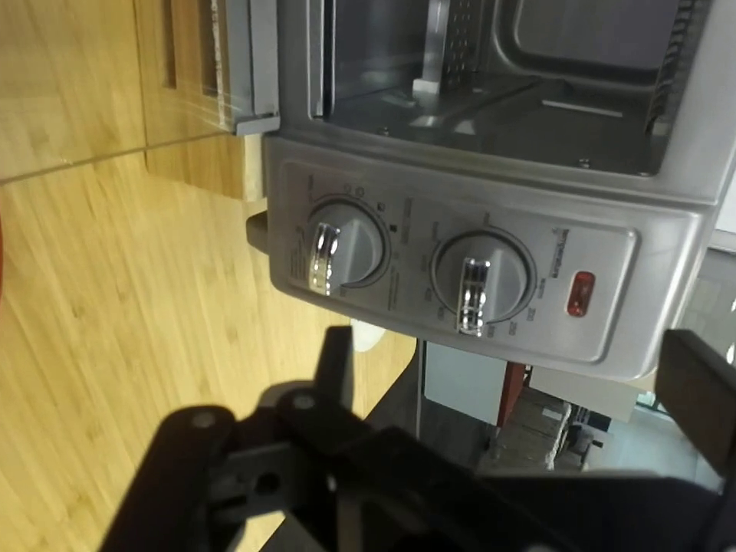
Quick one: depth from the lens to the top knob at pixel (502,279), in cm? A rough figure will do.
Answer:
21cm
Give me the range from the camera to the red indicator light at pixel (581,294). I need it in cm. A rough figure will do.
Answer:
21cm
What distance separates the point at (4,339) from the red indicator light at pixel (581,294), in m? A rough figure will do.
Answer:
0.24m
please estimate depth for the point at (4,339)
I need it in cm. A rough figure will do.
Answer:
26cm
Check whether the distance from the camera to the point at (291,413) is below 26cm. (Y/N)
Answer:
Y
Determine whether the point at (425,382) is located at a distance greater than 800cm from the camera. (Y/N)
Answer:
N
